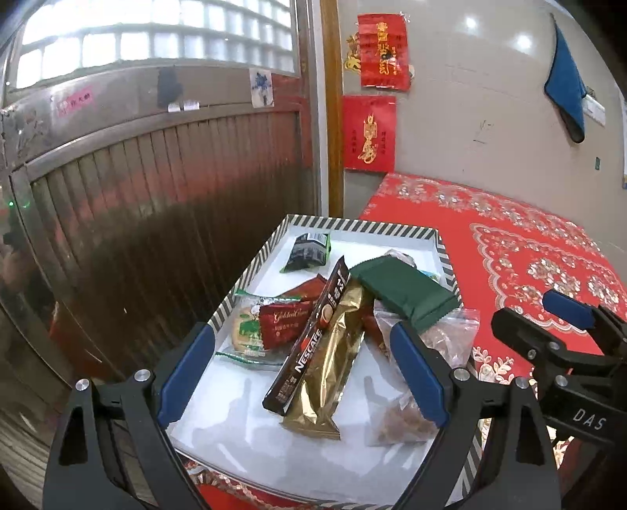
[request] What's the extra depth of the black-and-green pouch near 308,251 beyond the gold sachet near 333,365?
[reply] 12.8 cm.
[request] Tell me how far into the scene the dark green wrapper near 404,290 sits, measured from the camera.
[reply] 18.1 cm.
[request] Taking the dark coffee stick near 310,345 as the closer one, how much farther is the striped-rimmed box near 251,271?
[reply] 8.3 cm.
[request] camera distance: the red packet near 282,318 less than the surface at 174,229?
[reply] Yep.
